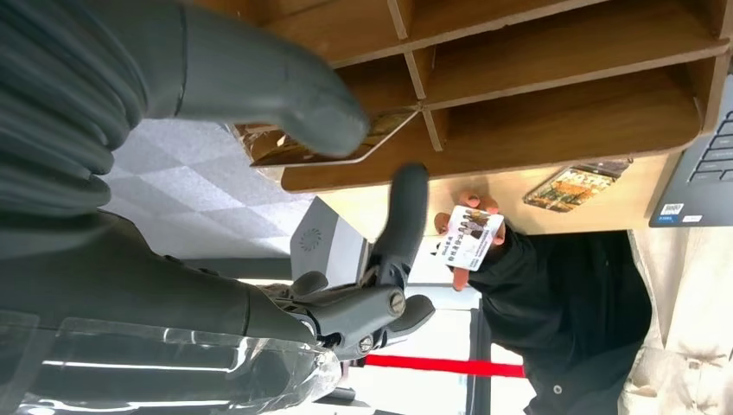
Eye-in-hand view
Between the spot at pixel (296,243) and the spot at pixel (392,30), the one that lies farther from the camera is the spot at pixel (296,243).
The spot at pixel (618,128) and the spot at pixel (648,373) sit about 66.0 centimeters from each other.
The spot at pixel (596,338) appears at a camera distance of 60.9 centimeters.
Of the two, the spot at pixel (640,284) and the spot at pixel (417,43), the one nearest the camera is the spot at pixel (417,43).
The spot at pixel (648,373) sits 60.6 centimeters from the camera.
